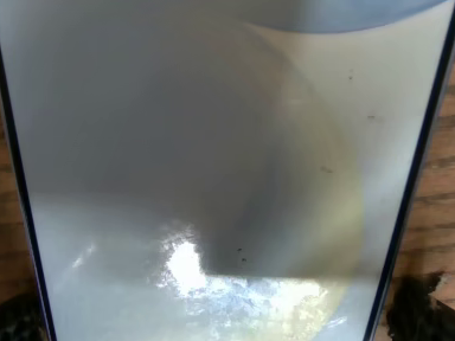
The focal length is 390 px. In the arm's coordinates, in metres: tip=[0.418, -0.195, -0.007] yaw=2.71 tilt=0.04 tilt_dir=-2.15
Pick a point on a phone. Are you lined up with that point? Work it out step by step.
Phone: at (222, 90)
Going straight down, the gripper lands at: (202, 314)
Error right in the picture ≈ 0.003 m
Error up in the picture ≈ 0.056 m
Picture right, in the arm's axes = (cos(yaw), sin(yaw)) = (cos(2.71), sin(2.71)) = (-0.908, 0.418)
Picture up, in the arm's axes = (-sin(yaw), cos(yaw)) = (-0.418, -0.908)
Move = error right × picture right + error up × picture up = 0.003 × (-0.908, 0.418) + 0.056 × (-0.418, -0.908) = (-0.026, -0.050) m
Target = tip + move = (0.418, -0.195) + (-0.026, -0.050) = (0.392, -0.245) m
Length of the move = √((-0.026)² + (-0.050)²) = 0.056 m
Lined up (within 0.02 m)? 0.056 ≥ 0.02, so no
